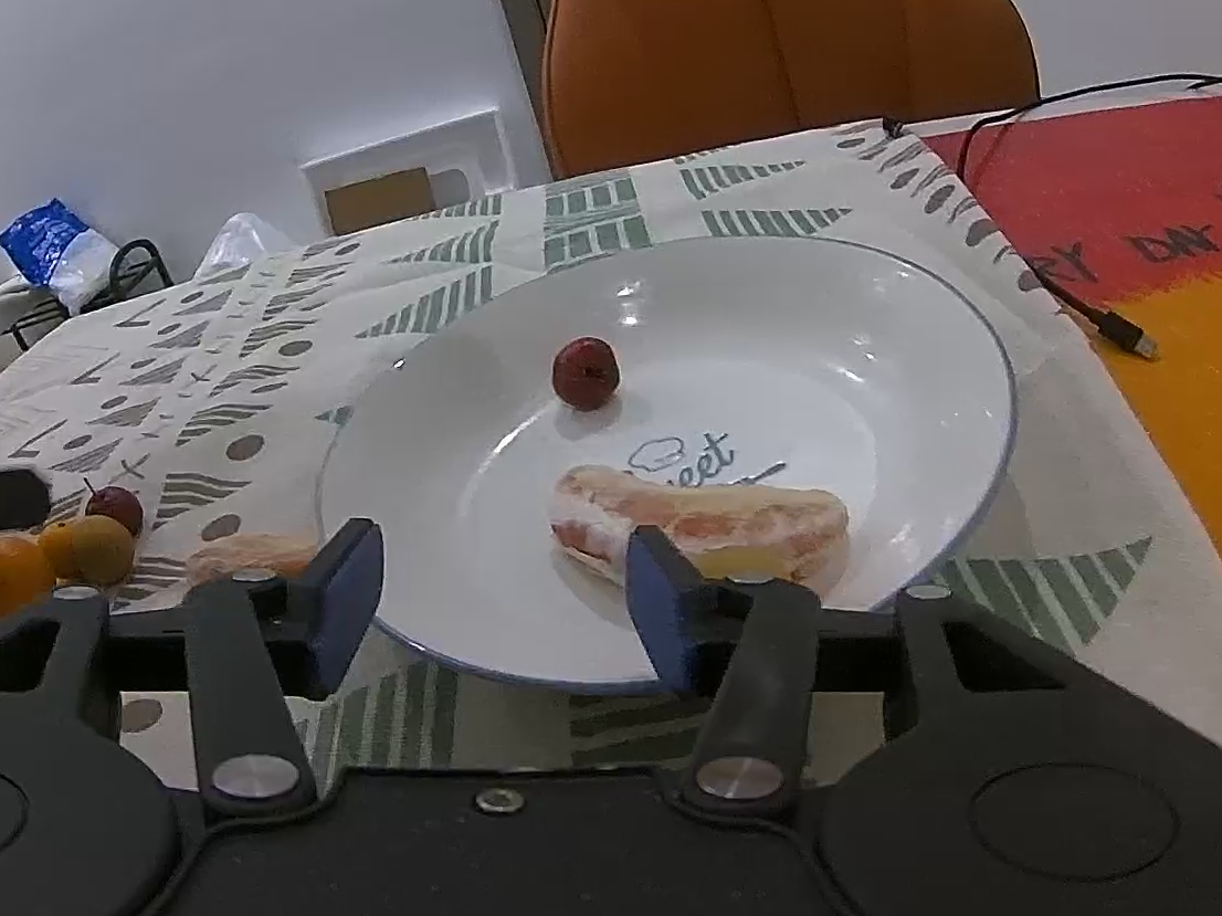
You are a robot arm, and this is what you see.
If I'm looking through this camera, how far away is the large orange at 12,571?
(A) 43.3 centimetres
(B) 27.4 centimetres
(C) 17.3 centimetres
(B)
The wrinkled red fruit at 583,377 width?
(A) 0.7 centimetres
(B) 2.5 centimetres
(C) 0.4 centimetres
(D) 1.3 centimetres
(B)
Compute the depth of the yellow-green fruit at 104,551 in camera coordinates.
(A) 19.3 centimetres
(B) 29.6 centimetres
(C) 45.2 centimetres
(B)
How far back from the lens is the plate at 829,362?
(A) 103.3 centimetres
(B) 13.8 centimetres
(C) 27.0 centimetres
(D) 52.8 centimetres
(C)
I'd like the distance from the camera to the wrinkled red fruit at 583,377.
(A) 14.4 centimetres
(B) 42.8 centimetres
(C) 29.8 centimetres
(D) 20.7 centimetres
(C)
